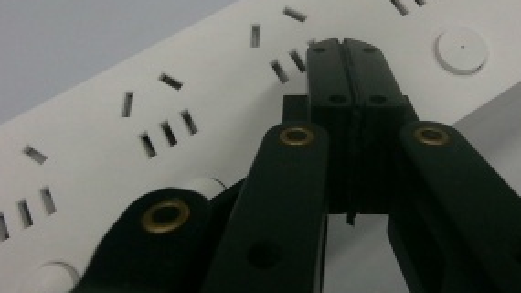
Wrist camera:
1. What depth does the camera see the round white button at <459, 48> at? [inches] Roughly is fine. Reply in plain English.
Looking through the camera, the round white button at <459, 48> is about 5 in away.
